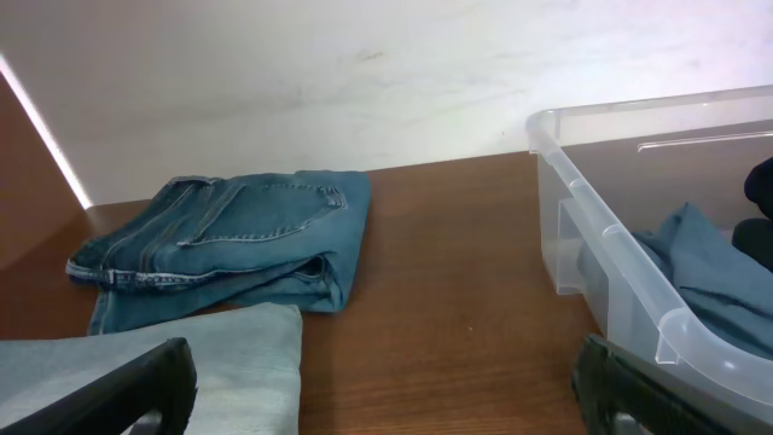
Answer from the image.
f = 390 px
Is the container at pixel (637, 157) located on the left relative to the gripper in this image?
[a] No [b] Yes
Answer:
a
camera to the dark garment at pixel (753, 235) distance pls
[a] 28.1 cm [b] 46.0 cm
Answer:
a
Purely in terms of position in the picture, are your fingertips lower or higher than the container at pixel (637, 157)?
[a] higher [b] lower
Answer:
b
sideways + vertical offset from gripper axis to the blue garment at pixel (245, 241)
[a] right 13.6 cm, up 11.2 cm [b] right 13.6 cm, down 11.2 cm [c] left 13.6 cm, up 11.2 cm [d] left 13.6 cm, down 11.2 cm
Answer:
d
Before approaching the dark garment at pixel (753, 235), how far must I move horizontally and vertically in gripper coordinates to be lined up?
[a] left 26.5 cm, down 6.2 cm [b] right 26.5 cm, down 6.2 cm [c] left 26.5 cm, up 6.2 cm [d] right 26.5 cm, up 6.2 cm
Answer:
b
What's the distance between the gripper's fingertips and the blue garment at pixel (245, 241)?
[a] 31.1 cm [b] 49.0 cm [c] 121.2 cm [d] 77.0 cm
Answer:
a
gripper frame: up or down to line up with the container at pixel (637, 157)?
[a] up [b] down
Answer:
b
